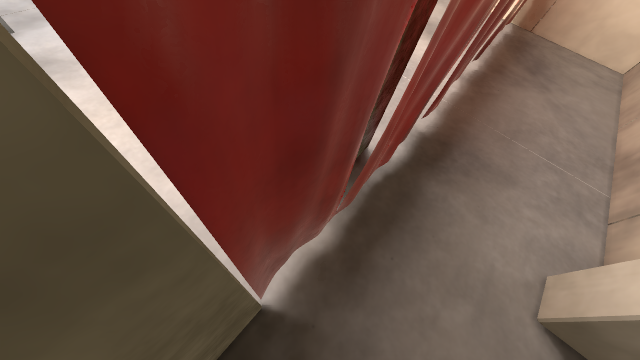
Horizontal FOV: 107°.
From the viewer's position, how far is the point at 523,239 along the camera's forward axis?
2535 millimetres

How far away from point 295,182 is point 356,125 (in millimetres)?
320

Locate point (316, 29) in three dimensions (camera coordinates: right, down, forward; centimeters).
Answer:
(-0.6, -26.6, 42.7)

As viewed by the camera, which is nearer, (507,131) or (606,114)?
(507,131)

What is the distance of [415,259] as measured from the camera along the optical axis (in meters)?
2.265

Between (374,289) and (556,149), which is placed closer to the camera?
(374,289)

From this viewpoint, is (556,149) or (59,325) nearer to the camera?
(59,325)

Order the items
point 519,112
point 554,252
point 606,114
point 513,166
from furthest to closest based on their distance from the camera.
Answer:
point 606,114 > point 519,112 > point 513,166 > point 554,252

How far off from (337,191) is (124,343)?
1041mm

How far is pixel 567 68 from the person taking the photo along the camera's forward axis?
4.644m

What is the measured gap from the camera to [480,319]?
6.780 ft

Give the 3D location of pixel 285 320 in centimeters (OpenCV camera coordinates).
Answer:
(-26.7, 108.8, 187.1)

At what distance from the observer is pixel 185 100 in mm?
303

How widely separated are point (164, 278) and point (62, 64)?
412.2 centimetres

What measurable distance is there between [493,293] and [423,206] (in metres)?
0.965

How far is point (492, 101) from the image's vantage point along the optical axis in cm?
374.8

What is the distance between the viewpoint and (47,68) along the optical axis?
2876 mm

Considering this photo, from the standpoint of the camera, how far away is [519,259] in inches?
94.85

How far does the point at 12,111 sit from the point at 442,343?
252.6cm

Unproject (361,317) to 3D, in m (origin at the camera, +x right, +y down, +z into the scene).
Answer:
(0.335, 1.111, 1.952)

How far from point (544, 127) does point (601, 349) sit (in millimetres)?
2953

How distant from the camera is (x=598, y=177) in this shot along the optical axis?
3180 millimetres

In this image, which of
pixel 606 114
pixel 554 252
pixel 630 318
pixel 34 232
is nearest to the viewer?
pixel 34 232
